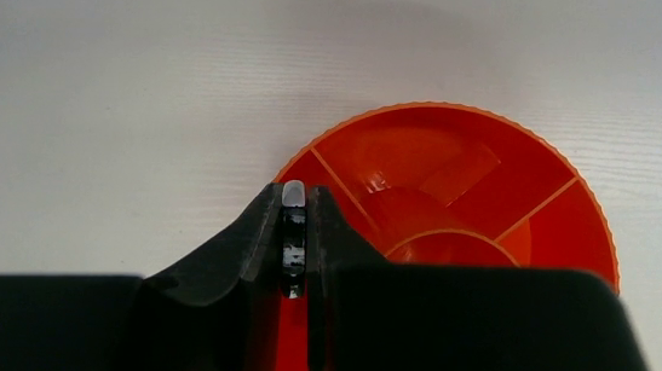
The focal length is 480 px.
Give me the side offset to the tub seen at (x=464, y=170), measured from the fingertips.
Around 8.3 cm to the right.
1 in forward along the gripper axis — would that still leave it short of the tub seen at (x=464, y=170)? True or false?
True
